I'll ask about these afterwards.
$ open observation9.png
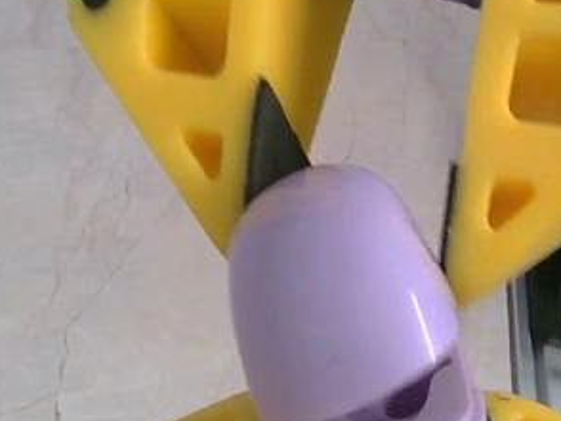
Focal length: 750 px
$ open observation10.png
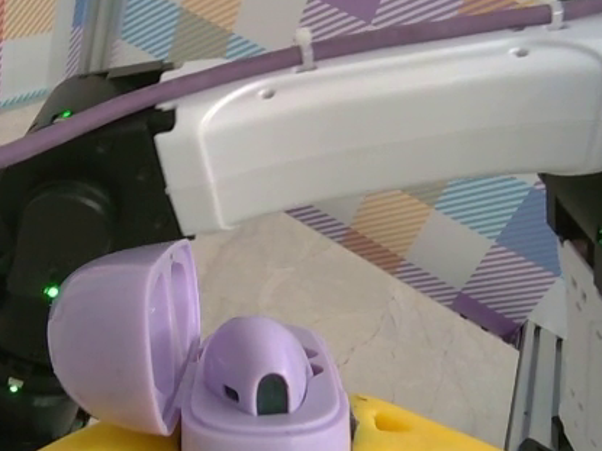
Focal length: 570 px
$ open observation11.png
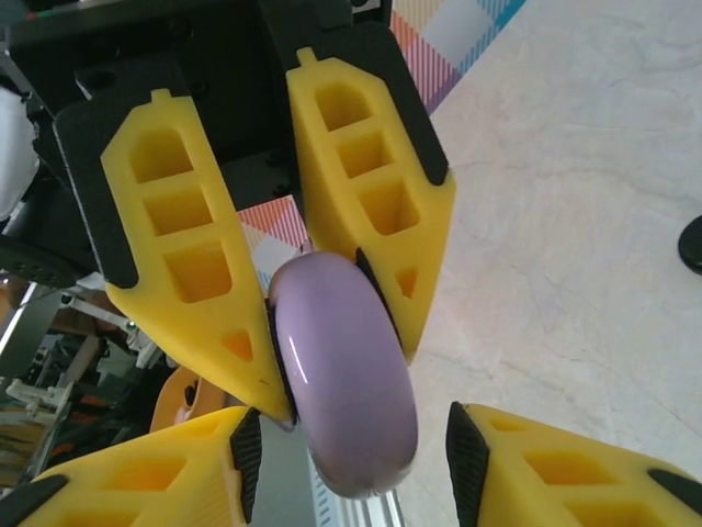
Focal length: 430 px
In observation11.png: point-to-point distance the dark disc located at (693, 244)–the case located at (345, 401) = 0.336 m
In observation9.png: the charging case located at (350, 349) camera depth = 0.062 m
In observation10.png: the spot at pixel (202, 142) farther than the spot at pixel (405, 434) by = 0.131 m
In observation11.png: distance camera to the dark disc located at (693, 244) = 0.297 m
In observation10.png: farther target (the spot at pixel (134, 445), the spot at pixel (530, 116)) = The spot at pixel (530, 116)
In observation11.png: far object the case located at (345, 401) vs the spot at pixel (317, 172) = The spot at pixel (317, 172)
